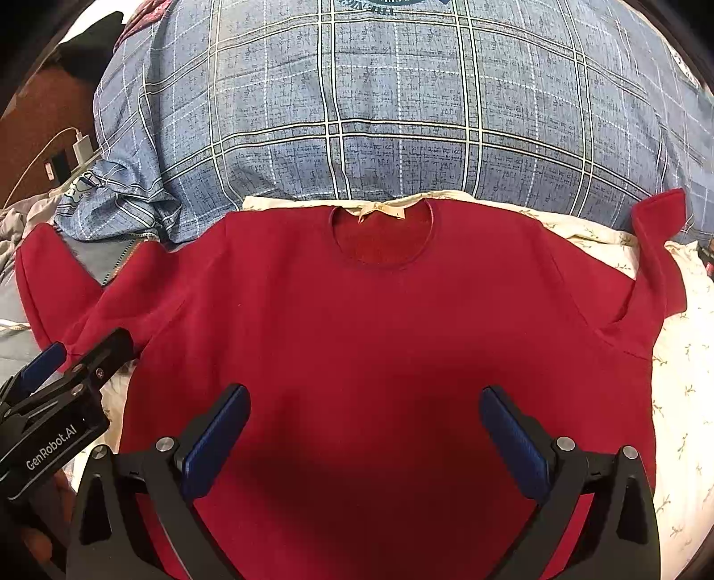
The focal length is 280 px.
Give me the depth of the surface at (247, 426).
about 12.6 cm

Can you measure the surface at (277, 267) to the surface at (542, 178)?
about 30.3 cm

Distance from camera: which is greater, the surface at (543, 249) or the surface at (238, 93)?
the surface at (238, 93)

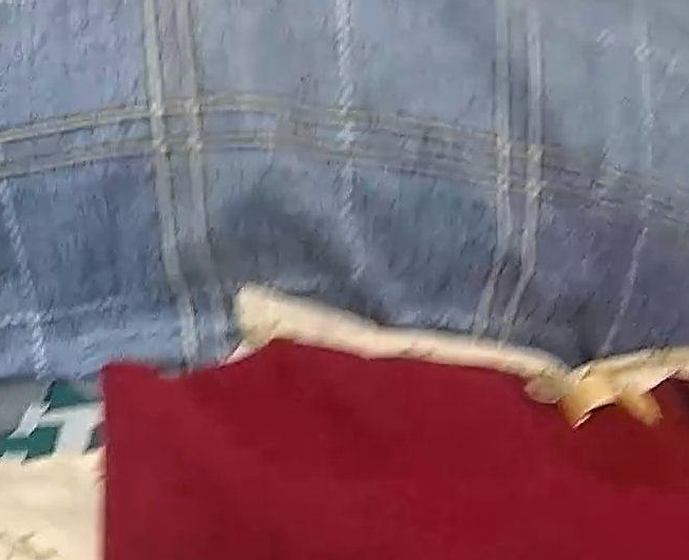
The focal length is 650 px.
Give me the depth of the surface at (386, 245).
about 28.3 cm

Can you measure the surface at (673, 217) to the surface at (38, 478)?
about 31.1 cm

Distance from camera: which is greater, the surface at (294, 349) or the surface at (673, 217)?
the surface at (673, 217)

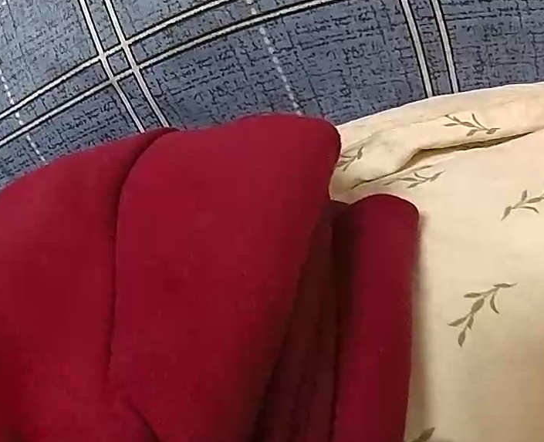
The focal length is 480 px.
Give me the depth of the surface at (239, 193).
about 12.7 cm

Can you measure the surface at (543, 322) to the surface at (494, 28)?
about 16.1 cm

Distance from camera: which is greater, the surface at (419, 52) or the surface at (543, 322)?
the surface at (419, 52)

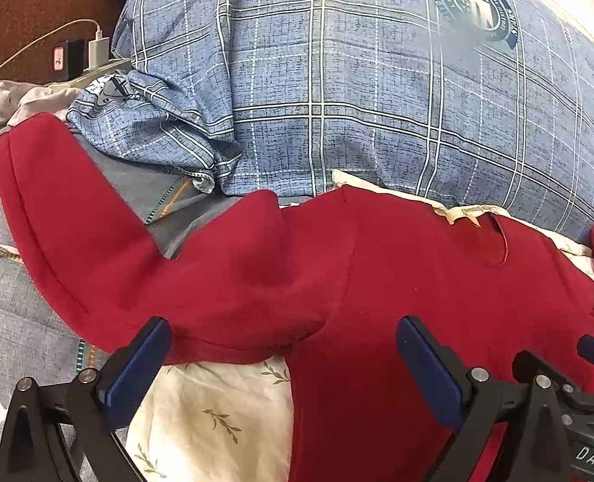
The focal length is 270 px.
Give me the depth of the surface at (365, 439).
about 10.7 cm

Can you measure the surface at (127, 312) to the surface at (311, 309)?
about 11.5 cm

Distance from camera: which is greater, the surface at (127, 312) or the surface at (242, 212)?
the surface at (242, 212)

